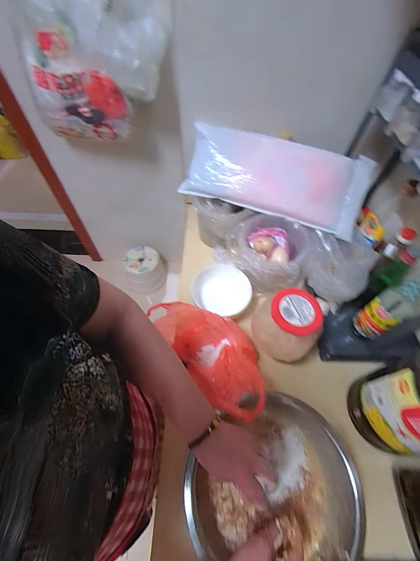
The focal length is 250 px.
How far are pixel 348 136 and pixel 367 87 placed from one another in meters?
0.177

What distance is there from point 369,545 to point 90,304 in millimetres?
603

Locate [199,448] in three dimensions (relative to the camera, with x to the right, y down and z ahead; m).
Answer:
(-0.015, 0.239, 0.360)

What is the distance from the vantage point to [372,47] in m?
0.552

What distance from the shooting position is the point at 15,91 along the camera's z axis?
856 millimetres

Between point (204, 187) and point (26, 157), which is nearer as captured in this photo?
point (204, 187)

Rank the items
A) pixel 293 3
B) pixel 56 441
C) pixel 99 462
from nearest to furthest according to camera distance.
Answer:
pixel 56 441
pixel 99 462
pixel 293 3

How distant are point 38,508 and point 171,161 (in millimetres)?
1139

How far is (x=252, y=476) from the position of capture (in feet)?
1.123

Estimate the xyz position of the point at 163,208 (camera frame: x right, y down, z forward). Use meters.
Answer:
(-0.242, -0.376, 1.327)

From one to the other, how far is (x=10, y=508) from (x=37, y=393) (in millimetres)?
77

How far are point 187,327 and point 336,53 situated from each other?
699 mm

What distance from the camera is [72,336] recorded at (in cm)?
23.5

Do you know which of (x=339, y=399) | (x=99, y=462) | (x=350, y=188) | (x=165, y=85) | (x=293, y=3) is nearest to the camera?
(x=99, y=462)

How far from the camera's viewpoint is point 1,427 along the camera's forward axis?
0.612ft

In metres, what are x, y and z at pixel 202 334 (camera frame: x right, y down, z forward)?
(-0.019, 0.128, 0.605)

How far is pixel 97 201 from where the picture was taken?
128.9 centimetres

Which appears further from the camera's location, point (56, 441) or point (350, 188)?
point (350, 188)

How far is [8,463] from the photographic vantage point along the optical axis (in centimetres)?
18.7

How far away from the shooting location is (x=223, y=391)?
0.445m

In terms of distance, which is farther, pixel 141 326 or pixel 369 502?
pixel 369 502

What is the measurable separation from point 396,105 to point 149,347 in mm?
649

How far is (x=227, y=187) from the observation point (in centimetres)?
66.2
